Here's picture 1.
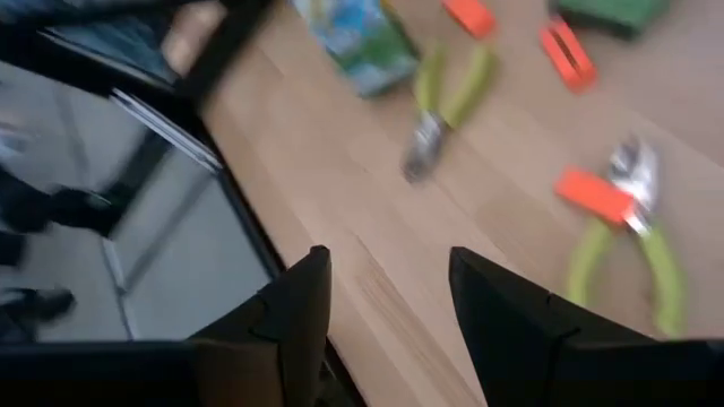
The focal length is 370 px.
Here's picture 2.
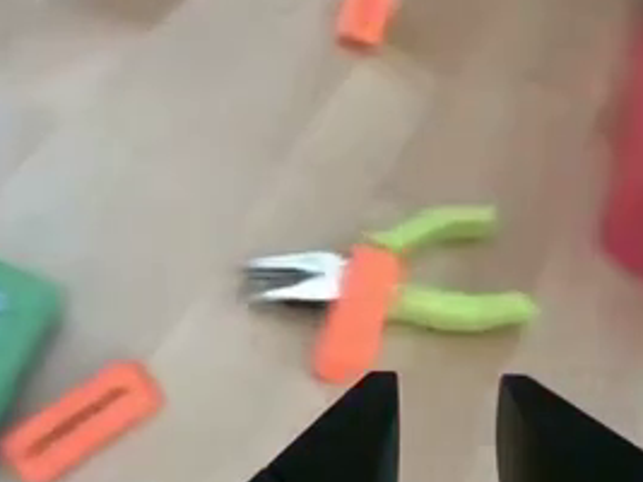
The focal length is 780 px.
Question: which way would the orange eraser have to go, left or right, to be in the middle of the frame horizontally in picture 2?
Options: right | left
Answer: right

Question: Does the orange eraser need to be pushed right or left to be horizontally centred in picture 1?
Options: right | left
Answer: left

